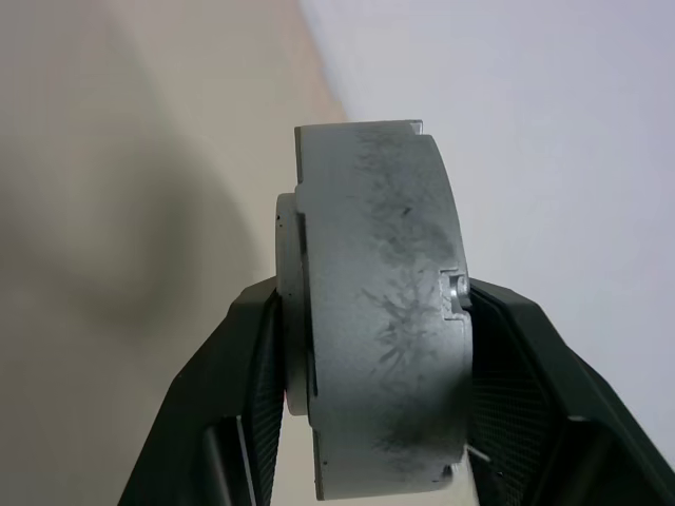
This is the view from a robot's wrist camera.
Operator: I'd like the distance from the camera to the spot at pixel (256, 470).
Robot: 6.3 centimetres
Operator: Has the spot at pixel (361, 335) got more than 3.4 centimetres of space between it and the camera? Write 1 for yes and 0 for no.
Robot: 1
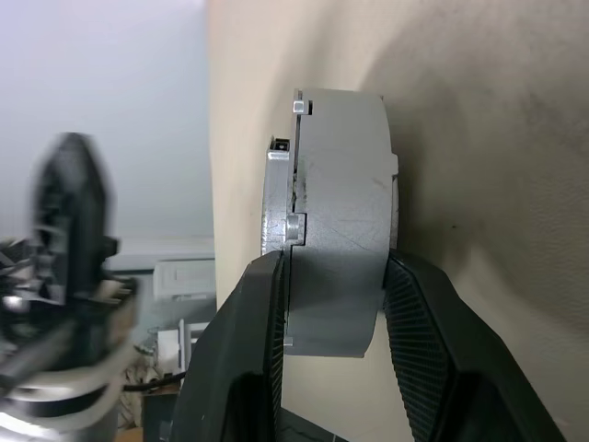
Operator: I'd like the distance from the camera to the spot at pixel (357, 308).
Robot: 9.2 centimetres
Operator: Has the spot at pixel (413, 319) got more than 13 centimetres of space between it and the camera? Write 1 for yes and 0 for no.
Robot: 0
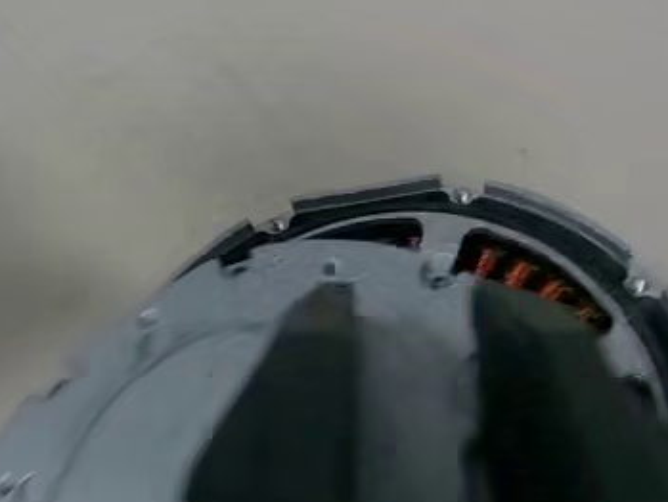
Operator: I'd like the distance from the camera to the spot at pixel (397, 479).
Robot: 8.1 centimetres
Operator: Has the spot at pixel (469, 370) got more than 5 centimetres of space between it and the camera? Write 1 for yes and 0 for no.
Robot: 1
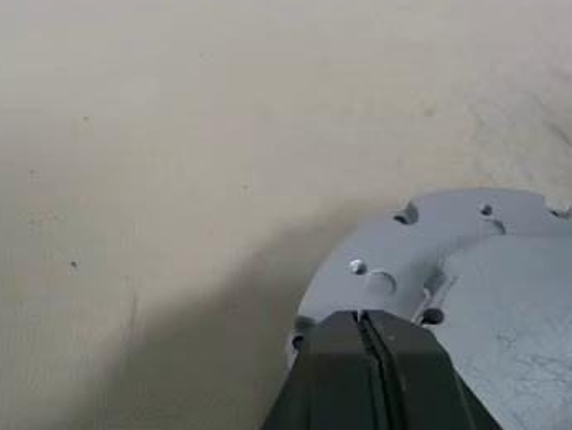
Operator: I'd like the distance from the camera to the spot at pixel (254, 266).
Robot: 13.5 centimetres
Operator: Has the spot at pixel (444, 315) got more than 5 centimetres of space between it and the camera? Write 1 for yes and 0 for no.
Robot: 1
